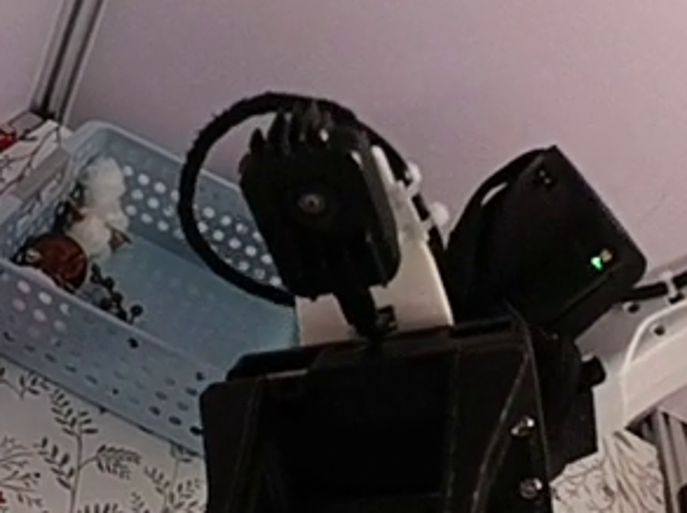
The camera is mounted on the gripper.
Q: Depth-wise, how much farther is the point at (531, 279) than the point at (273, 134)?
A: approx. 3.8 inches
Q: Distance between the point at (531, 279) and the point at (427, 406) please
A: approx. 3.6 inches
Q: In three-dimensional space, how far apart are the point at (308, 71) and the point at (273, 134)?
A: approx. 21.3 inches
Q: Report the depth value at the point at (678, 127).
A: approx. 27.5 inches
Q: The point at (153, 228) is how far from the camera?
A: approx. 25.7 inches
